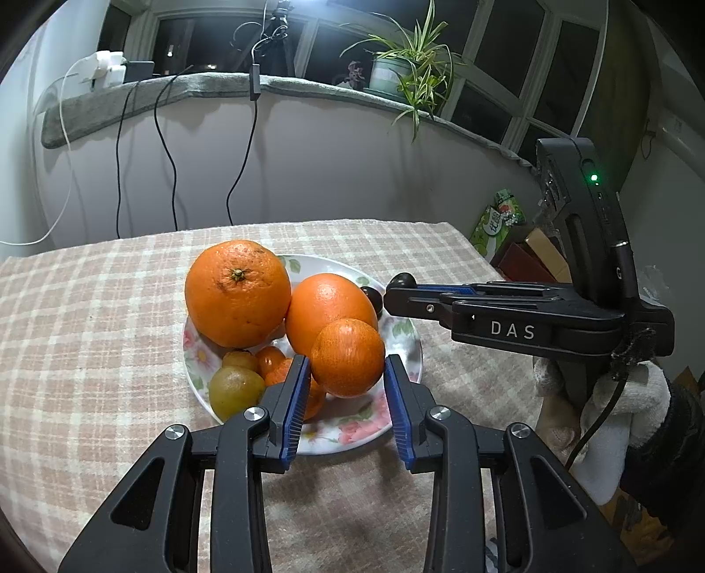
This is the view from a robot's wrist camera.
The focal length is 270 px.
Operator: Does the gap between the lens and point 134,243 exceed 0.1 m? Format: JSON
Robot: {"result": true}
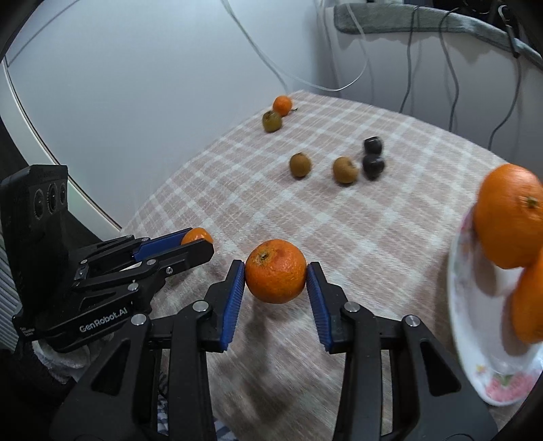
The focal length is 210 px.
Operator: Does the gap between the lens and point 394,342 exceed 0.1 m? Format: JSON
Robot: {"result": false}
